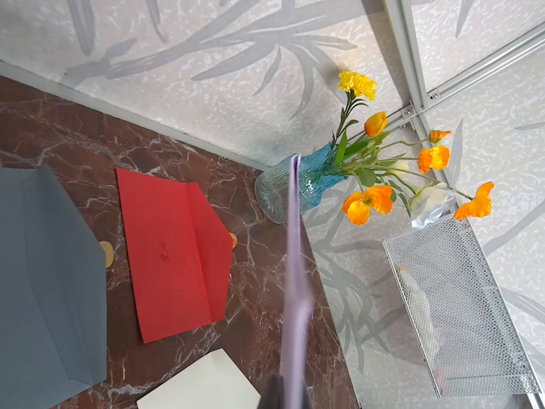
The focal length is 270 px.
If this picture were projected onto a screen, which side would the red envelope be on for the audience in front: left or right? Left.
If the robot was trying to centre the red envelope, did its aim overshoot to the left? No.
